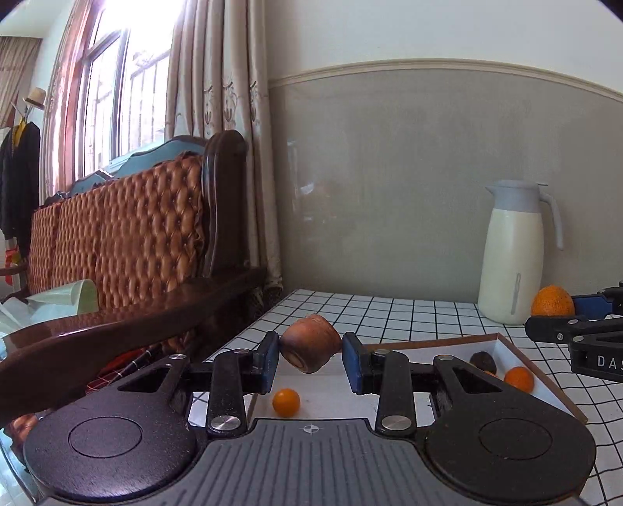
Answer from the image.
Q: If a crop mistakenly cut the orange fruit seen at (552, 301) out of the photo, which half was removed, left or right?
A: right
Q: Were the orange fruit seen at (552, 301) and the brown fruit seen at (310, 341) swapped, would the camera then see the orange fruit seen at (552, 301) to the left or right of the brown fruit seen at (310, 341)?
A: left
